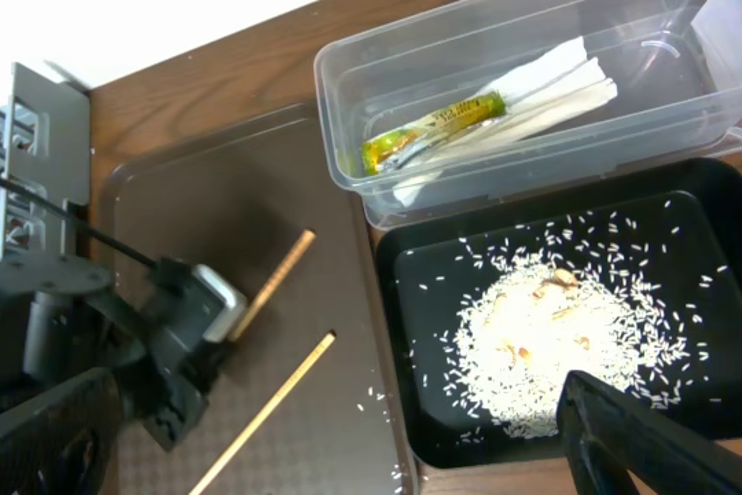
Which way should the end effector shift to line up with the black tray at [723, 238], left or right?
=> right
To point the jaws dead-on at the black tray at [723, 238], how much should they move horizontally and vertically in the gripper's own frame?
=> right by 0.295 m; down by 0.064 m
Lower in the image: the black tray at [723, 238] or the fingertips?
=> the fingertips
